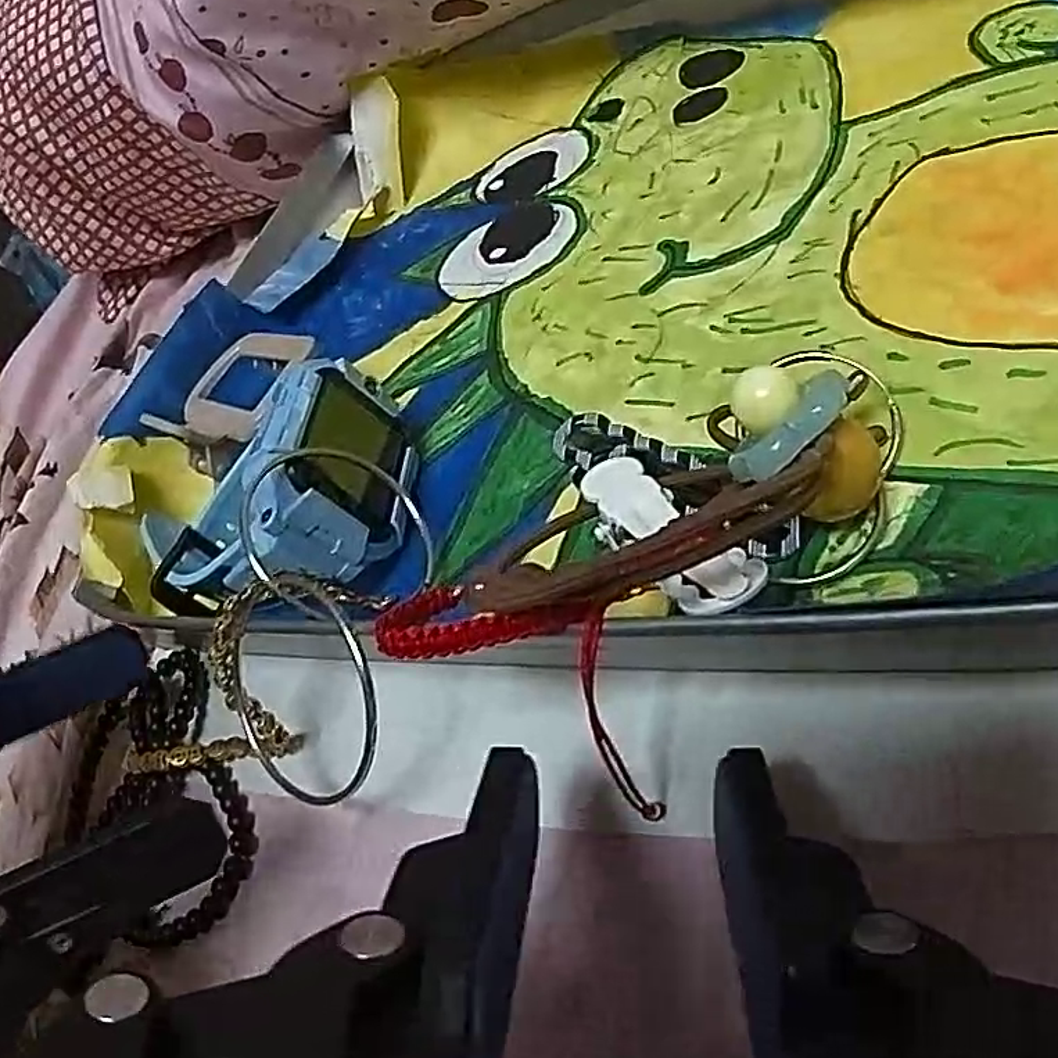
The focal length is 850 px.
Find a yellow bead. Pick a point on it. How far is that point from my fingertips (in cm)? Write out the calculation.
Where the fingertips would meet: at (630, 793), depth ≈ 12.9 cm
Yellow bead: at (849, 483), depth ≈ 13.2 cm
Ahead = object depth - fingertip depth = 13.2 - 12.9 = 0.3 cm
Right of the fingertips ≈ 3.5 cm
Down from the fingertips ≈ -4.8 cm
Total distance = √(ahead² + right² + down²) = √(0.3² + 3.5² + (-4.8)²) = 5.9 cm
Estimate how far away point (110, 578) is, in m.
0.23
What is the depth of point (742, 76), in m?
0.24
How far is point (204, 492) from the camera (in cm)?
25.6
